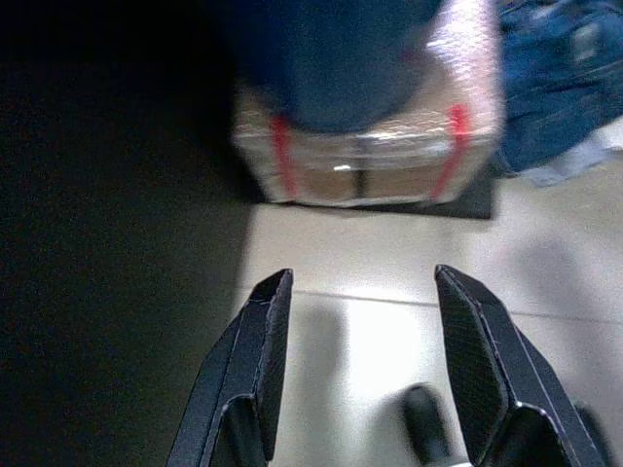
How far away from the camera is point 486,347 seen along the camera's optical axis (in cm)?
7.7

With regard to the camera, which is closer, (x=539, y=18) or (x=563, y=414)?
(x=563, y=414)

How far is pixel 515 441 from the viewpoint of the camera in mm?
68

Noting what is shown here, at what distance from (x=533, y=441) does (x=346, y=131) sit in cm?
46.1

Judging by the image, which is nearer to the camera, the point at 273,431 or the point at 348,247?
the point at 273,431

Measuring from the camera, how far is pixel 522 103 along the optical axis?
0.652 meters

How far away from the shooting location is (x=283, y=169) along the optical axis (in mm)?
592

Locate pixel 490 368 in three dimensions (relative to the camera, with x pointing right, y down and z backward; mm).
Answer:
(33, 25, -74)

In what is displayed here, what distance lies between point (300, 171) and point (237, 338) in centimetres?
52.3

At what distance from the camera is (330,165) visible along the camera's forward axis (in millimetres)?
549

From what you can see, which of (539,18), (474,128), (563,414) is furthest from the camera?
(539,18)

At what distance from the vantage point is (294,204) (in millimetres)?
761

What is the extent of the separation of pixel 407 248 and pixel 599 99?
1.275 feet

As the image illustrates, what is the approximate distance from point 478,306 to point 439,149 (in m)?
0.454

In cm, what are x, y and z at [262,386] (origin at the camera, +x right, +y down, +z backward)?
(-0.9, 2.8, -7.2)

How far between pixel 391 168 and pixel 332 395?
38.6 cm

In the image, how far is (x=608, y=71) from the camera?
60.9 centimetres

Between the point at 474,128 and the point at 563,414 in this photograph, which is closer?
the point at 563,414

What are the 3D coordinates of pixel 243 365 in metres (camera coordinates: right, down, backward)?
(-0.013, 0.024, -0.074)

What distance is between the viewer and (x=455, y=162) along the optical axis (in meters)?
0.537

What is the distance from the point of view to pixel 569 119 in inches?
25.53

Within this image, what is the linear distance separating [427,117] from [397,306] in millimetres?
339

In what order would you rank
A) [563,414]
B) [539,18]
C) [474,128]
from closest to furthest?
[563,414]
[474,128]
[539,18]
